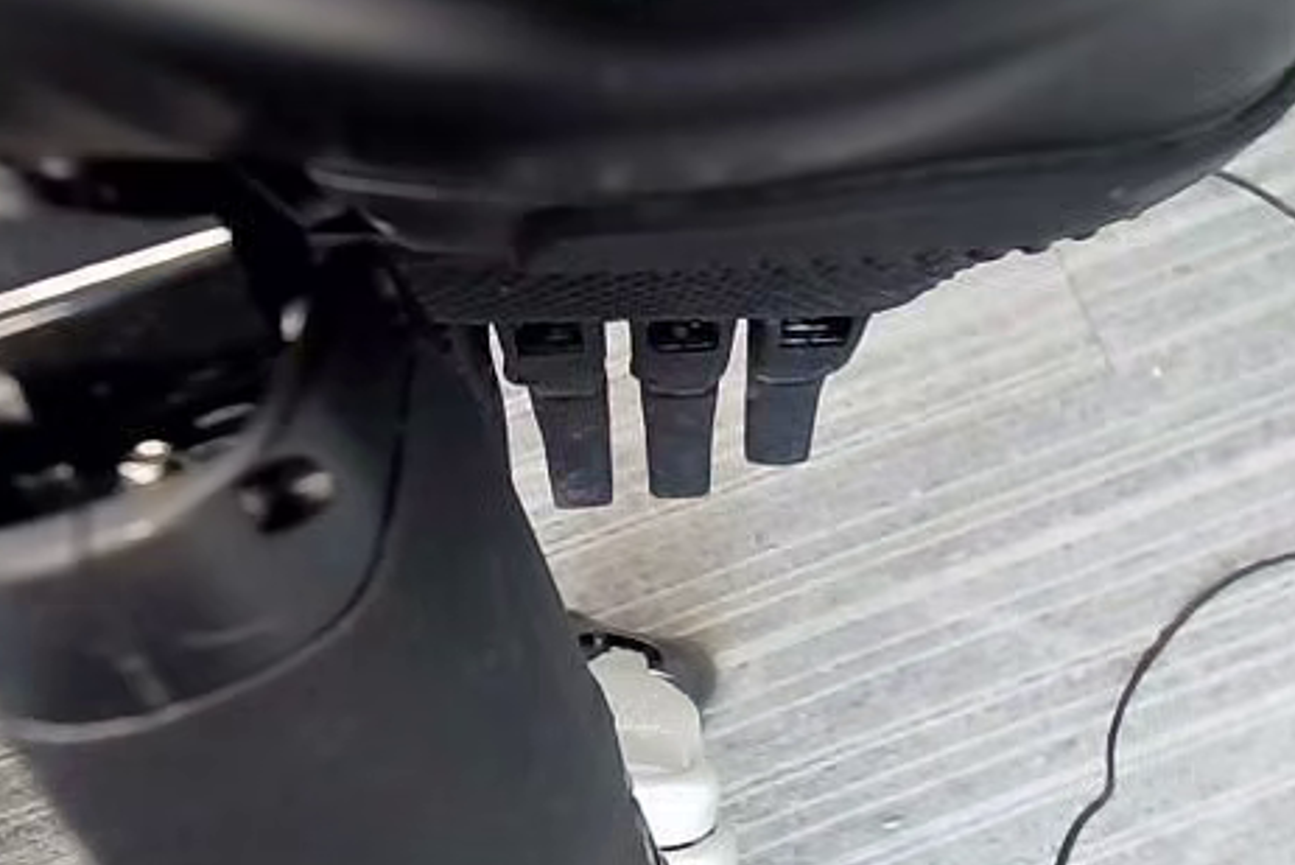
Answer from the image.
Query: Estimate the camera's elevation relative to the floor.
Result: 26.1 inches.
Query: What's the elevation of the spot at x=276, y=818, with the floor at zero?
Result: 23.6 inches.
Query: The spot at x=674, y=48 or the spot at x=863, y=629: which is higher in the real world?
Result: The spot at x=674, y=48.
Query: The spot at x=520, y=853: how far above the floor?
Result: 22.9 inches.
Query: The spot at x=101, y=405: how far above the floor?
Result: 23.9 inches.
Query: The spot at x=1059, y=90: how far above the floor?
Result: 23.9 inches.
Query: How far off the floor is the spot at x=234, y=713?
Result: 23.8 inches.
